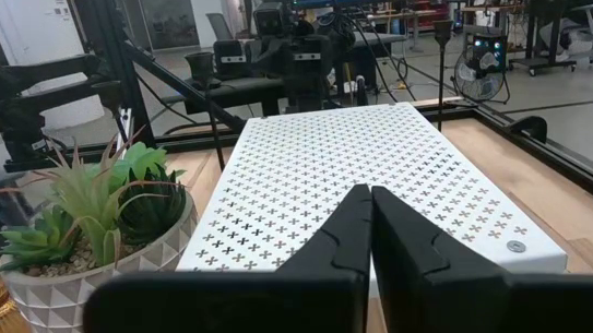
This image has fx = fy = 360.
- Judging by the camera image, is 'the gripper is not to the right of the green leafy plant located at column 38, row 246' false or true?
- false
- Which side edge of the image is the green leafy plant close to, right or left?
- left
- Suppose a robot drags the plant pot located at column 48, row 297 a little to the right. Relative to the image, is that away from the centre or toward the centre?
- toward the centre
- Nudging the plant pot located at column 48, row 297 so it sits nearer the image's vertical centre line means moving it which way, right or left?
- right
